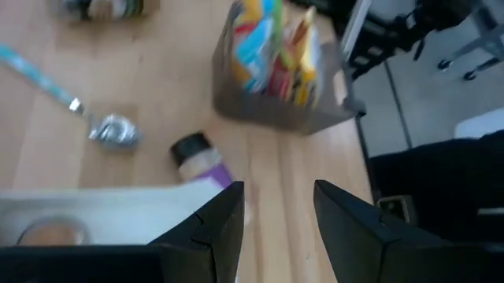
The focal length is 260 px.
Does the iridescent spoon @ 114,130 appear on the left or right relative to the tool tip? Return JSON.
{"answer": "left"}
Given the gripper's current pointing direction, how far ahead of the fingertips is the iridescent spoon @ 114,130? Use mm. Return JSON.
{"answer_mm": 146}
